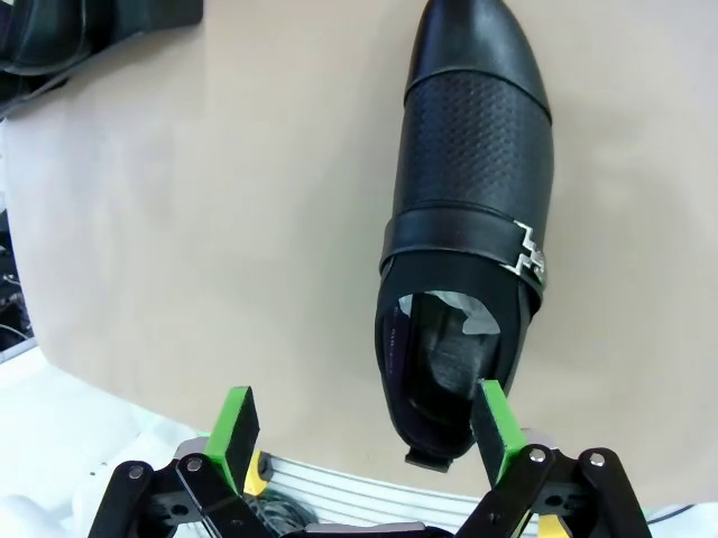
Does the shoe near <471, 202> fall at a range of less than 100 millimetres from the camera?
no
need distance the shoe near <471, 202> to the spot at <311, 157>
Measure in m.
0.139 metres
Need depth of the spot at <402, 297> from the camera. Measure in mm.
186 millimetres
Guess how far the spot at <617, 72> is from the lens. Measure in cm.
19.0 centimetres
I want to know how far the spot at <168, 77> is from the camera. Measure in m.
0.299 metres
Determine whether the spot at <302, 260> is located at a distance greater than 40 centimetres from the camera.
no
